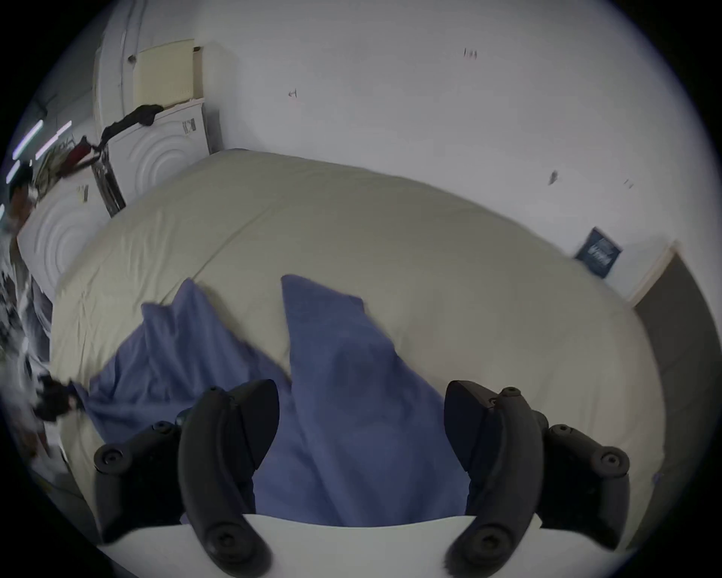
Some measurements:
[INFO] excess range of point [273, 194] relative to point [360, 353]: 23.6 cm.
[INFO] point [457, 391] depth from viewpoint: 9.7 cm.
[INFO] point [433, 361] distance from lens: 21.4 cm.
[INFO] point [379, 267] / point [457, 391] distance: 22.0 cm.
[INFO] estimated depth of point [449, 327]: 24.1 cm.
[INFO] distance between point [478, 353] and point [360, 353]: 14.0 cm.
